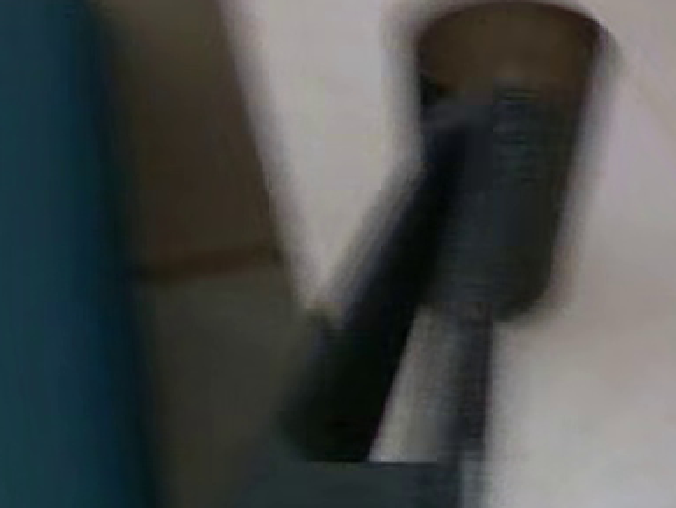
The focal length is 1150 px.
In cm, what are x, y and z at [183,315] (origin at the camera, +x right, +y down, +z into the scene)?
(-17.5, 7.1, 146.9)

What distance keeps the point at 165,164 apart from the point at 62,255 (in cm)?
61.8

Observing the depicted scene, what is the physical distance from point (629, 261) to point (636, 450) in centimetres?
9.7

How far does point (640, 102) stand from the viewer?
53.7cm

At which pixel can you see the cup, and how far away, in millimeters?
(510, 36), 398 millimeters

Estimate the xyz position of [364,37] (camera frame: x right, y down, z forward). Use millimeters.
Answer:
(14, -108, 581)

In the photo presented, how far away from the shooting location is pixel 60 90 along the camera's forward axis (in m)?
1.042

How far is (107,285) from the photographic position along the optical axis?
877 mm

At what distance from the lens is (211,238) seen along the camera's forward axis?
1590 millimetres

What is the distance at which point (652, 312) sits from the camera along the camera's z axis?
430 millimetres

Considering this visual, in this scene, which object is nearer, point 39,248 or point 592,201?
point 592,201

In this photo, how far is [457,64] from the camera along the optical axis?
0.399 metres

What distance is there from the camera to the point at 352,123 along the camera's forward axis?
525mm

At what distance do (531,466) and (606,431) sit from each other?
0.030 m

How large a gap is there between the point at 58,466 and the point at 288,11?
0.316 metres

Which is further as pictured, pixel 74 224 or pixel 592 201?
pixel 74 224

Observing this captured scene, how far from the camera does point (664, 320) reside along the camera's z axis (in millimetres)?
427
